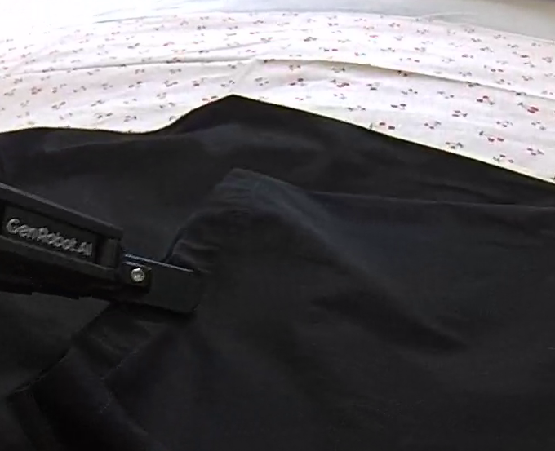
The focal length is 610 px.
Pick the farther one: point (65, 333) or point (41, 130). point (41, 130)
I'm wondering how far point (271, 130) is from point (83, 1). about 74.0 cm
between point (358, 333) and point (554, 166) which is further from camera point (554, 166)
